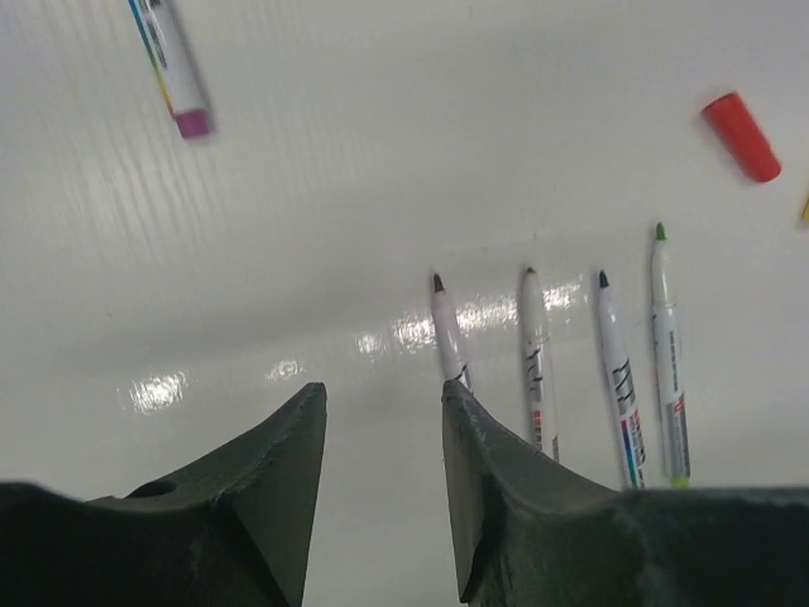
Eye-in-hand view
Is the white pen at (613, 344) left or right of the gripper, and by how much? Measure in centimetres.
9.6 centimeters right

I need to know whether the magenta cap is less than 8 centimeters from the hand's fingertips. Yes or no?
no

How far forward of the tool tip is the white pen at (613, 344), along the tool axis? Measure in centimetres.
approximately 4.9 centimeters

